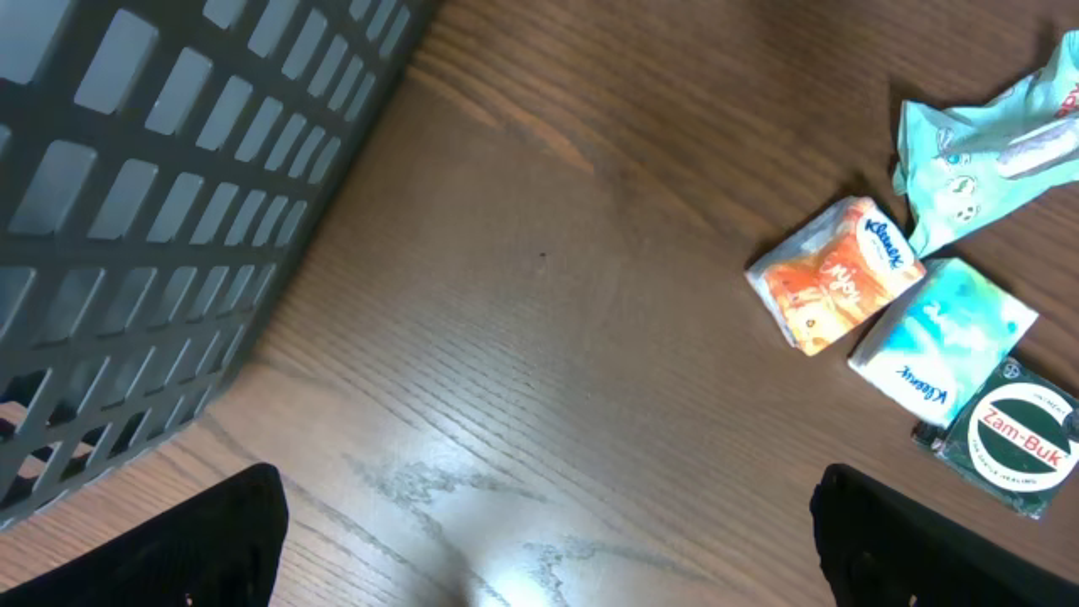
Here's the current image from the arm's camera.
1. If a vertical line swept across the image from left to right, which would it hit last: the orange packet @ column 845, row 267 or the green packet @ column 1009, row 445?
The green packet
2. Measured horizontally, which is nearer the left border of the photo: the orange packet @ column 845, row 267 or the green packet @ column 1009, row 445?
The orange packet
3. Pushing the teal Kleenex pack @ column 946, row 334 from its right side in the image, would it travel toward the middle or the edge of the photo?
The middle
